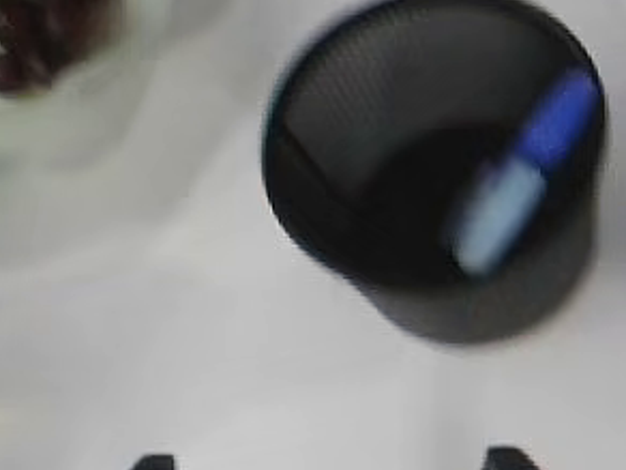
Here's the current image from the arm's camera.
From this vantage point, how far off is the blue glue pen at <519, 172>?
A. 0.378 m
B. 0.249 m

B

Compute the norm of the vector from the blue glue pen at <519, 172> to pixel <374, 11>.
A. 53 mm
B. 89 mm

A

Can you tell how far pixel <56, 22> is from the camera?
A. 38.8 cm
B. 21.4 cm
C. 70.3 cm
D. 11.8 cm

A

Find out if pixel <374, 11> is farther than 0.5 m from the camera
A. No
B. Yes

A

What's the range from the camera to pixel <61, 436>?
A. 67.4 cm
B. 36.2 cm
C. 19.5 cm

B

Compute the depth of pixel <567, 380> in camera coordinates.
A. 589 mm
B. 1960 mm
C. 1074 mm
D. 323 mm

D

